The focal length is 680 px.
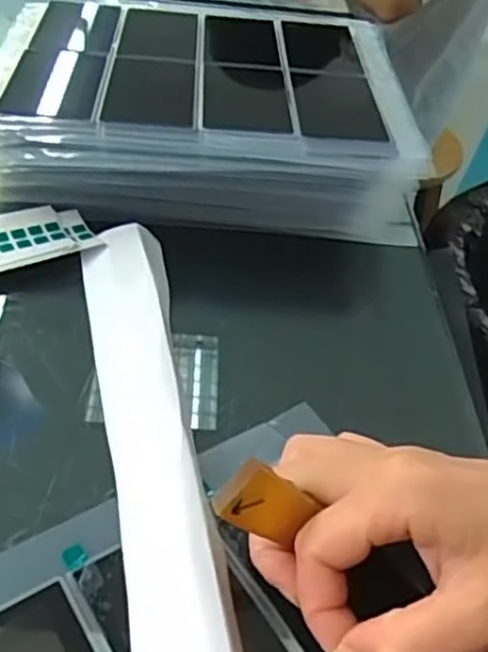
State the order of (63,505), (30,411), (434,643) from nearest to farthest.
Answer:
1. (434,643)
2. (63,505)
3. (30,411)

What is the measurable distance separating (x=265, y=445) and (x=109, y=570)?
0.087 meters

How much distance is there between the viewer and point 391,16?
76.9cm

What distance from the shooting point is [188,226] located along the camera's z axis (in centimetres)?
42.3

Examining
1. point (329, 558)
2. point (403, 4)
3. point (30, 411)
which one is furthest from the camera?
point (403, 4)

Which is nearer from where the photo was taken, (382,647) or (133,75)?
(382,647)

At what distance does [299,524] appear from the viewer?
244 mm

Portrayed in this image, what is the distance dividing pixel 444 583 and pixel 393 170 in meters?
0.236

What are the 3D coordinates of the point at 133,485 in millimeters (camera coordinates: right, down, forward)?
(-48, 70, 299)

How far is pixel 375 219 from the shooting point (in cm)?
41.8

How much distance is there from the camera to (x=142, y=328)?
0.345 m

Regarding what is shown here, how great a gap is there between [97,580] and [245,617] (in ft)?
0.185

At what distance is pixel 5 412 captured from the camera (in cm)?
30.8

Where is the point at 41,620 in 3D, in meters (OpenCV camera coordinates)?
(-0.073, 0.106, 0.246)

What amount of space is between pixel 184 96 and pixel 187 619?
13.26 inches

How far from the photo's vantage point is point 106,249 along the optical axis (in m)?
0.390

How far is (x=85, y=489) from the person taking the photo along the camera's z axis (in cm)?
28.4

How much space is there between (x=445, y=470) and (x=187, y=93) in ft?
1.051

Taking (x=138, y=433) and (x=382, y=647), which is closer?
(x=382, y=647)

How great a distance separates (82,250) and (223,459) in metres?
0.157

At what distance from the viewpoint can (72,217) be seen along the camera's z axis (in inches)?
16.53

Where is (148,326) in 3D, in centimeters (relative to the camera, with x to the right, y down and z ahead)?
(-4.8, 0.0, 34.3)

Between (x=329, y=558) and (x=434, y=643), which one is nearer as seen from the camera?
(x=434, y=643)
